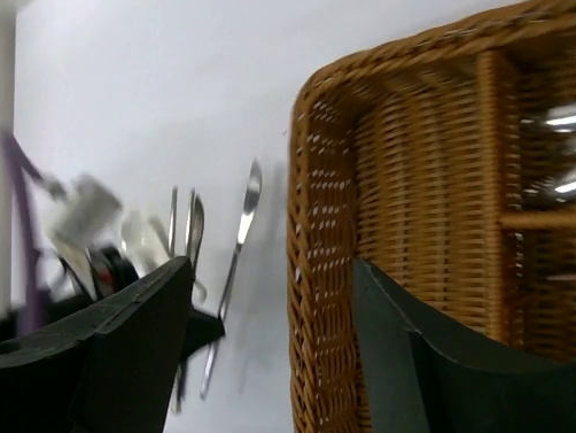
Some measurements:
- Which sideways direction should the gripper take to line up with the silver utensil located at x=253, y=191?
(1) right
(2) left
- (2) left
- Camera directions only: what left/right, up/down and forward/back move takes the woven divider located at x=417, y=153 to the silver utensil located at x=253, y=191?
(1) left by 0.12m, down by 0.02m and forward by 0.11m
(2) left by 0.12m, up by 0.02m and forward by 0.11m
(3) right by 0.12m, up by 0.02m and forward by 0.11m
(4) right by 0.12m, down by 0.02m and forward by 0.11m
- (1) left by 0.12m, down by 0.02m and forward by 0.11m
